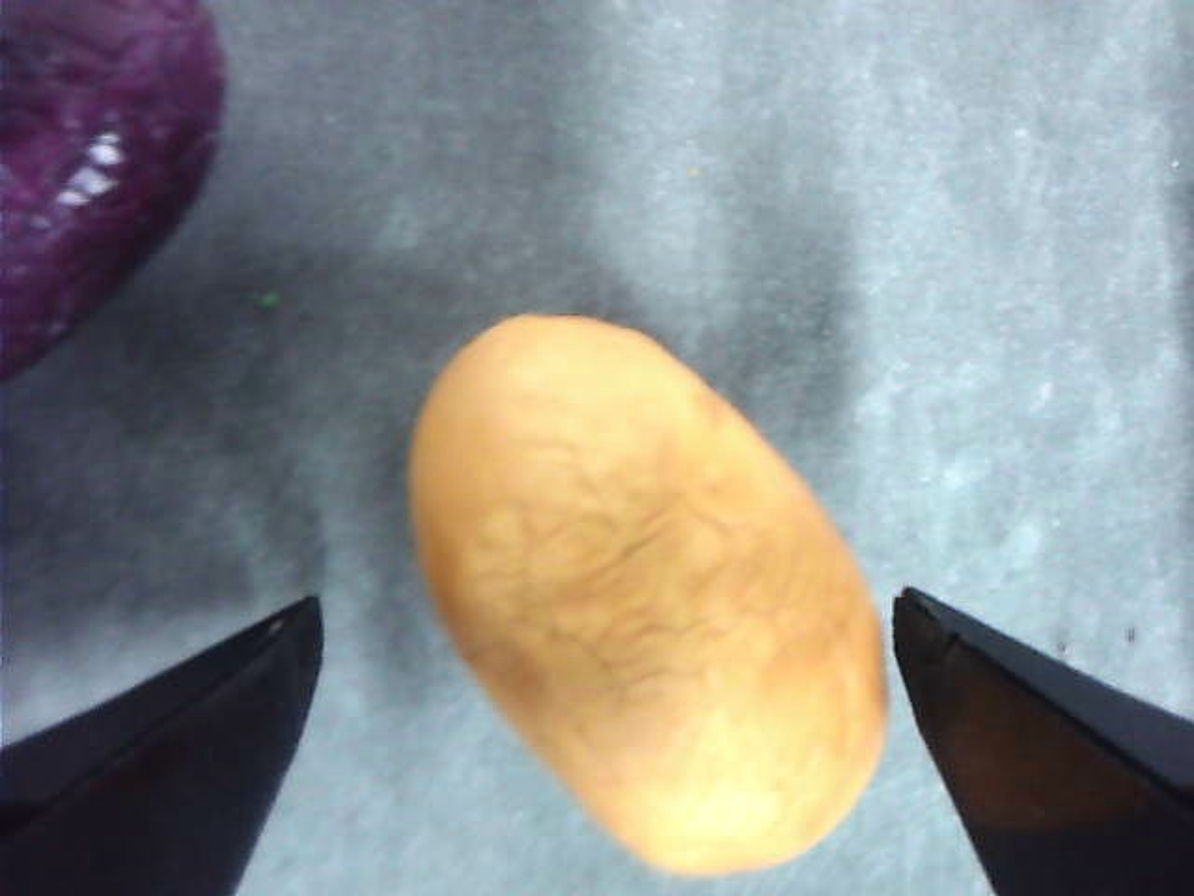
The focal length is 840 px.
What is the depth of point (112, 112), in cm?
10.3
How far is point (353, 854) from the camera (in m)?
0.147
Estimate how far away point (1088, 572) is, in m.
0.212
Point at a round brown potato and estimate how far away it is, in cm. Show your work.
Position in the image: (644, 587)
Edges: (454, 359), (838, 821)
Span in pixels = sqrt((838 - 454)^2 + (821 - 359)^2) = 601 px
True span: about 8.5 cm
Distance from the camera = focal length * true span / span in pixels = 840 * 8.5 / 601 = 11.9 cm
